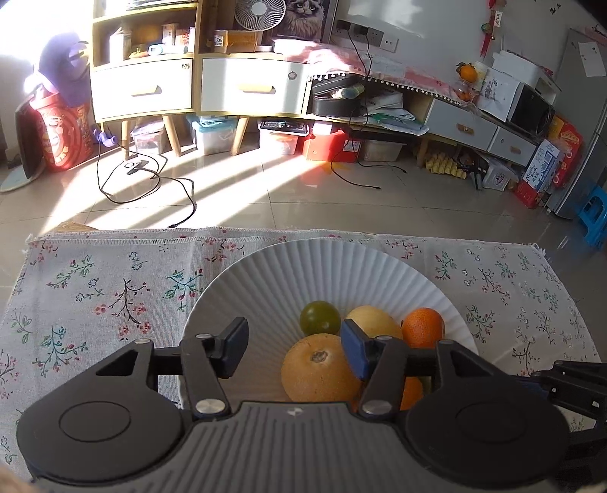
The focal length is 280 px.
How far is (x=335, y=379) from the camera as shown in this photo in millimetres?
151

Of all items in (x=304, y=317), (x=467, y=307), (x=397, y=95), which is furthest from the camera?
(x=397, y=95)

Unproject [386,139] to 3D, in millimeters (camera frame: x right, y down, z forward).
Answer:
(399, -522, 1101)

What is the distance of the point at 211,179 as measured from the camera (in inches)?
36.16

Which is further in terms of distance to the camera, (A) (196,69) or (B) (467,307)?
(A) (196,69)

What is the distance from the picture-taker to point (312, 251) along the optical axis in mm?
231

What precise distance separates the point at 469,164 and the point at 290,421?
1.709m

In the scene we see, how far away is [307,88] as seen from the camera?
2.830 feet

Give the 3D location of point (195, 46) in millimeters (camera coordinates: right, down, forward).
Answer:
(-316, -685, 673)

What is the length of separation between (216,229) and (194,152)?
0.917 meters

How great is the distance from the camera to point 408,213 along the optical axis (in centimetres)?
97.0

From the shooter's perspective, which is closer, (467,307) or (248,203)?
(467,307)

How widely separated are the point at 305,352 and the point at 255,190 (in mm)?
801

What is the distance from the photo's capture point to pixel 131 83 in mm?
693

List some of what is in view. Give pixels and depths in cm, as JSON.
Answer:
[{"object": "small round dark-green fruit", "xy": [320, 317], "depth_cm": 18.7}]

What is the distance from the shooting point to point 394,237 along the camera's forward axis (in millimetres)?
315

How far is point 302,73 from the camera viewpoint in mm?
814

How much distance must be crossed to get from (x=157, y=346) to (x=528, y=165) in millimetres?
2029
